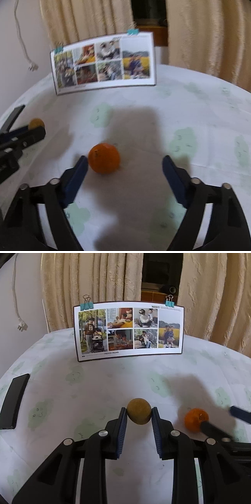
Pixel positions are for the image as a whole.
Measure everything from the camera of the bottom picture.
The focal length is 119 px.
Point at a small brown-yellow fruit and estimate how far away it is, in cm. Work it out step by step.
Pixel: (139, 410)
Endpoints: (126, 411), (151, 411)
Size in pixels = 151 - 126 = 25 px
Real size ≈ 2.5 cm
Depth = focal length × real size / size in pixels = 119 × 2.5 / 25 = 11.9 cm
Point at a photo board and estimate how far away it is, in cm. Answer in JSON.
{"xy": [129, 330], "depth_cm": 27.1}
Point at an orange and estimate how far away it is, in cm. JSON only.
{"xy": [196, 419], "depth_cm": 14.9}
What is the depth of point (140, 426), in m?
0.168
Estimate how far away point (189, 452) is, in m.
0.055
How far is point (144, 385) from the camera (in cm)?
23.0
